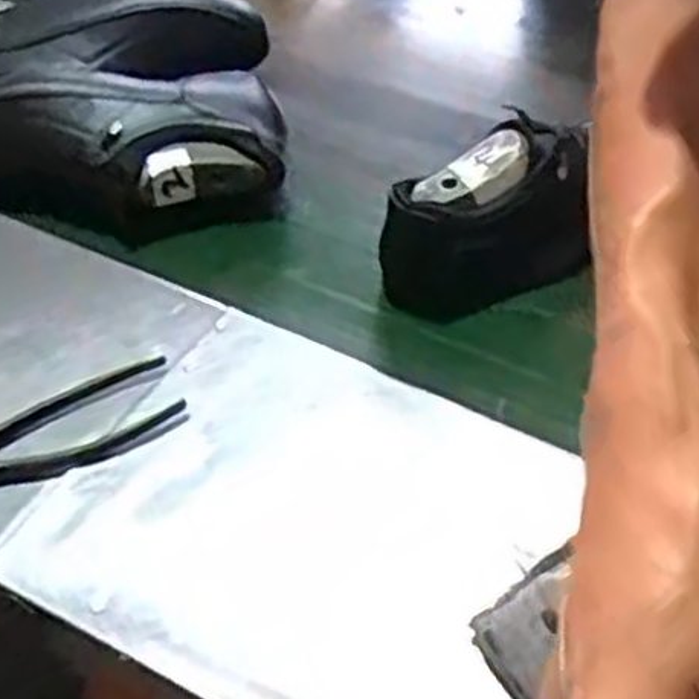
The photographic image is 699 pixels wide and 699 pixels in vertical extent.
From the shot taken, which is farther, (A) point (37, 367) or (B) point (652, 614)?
(A) point (37, 367)

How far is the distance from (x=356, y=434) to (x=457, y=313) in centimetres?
17.8

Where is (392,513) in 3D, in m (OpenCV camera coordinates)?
(0.028, 0.097, 0.643)

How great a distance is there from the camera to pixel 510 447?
0.65 meters

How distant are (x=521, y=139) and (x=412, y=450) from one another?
0.24 meters

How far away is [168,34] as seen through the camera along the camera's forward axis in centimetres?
90.5

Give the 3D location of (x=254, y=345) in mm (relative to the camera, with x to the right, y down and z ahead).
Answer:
(-61, -4, 709)

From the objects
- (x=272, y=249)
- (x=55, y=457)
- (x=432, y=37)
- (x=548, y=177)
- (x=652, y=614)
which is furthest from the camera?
(x=432, y=37)

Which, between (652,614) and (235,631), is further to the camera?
(235,631)

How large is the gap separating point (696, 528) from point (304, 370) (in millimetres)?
416

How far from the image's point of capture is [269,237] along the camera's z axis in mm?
820

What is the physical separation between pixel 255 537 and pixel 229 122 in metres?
0.35

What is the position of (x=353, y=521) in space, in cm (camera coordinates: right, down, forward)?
(0.4, 10.0, 64.0)

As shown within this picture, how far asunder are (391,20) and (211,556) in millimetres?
954

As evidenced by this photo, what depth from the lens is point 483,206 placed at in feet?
2.40

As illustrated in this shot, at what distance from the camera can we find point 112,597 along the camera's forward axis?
60.3 cm

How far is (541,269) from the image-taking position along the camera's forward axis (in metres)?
0.79

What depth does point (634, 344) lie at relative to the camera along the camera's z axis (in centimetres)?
32.4

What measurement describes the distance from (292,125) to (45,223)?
0.21 metres

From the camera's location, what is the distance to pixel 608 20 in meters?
0.39

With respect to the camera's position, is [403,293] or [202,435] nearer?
[202,435]

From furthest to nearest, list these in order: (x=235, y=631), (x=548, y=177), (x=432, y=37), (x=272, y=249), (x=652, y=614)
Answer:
(x=432, y=37), (x=272, y=249), (x=548, y=177), (x=235, y=631), (x=652, y=614)

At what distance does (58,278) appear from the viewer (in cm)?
77.4
